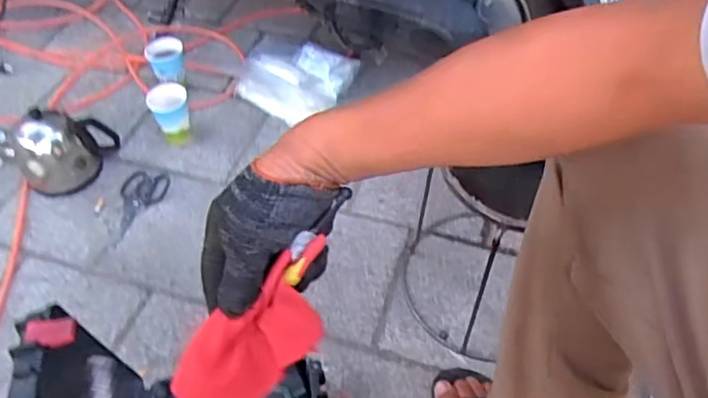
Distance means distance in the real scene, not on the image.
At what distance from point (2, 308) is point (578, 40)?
963 mm

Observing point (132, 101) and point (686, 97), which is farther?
point (132, 101)

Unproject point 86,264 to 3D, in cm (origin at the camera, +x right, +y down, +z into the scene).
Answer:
(-45.5, 11.2, 98.7)

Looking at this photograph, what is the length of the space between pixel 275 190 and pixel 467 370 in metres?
0.556

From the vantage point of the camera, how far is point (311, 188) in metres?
0.427

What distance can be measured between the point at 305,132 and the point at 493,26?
765 millimetres

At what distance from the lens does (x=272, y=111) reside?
1217 millimetres

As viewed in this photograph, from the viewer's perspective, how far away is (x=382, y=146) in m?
0.422

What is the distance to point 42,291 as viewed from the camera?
3.130ft

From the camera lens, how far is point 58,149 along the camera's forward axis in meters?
1.052

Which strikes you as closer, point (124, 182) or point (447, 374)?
point (447, 374)

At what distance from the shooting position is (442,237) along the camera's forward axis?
1.033 meters

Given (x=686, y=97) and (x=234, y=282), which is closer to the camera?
(x=686, y=97)

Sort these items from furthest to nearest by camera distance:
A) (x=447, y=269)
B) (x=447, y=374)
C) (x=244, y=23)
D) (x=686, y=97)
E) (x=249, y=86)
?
(x=244, y=23) > (x=249, y=86) > (x=447, y=269) > (x=447, y=374) > (x=686, y=97)

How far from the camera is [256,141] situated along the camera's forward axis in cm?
118.7

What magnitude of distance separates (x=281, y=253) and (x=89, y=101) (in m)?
0.996

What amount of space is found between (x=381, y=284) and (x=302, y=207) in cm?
56.4

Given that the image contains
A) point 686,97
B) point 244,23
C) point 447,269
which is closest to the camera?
point 686,97

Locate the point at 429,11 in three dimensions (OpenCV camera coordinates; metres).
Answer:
(0.132, -0.329, 1.015)

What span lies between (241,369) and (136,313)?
565mm

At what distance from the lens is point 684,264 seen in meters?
0.419

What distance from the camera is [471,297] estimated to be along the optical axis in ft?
3.107

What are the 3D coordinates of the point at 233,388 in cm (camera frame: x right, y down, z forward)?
(-8.8, 13.9, 42.4)
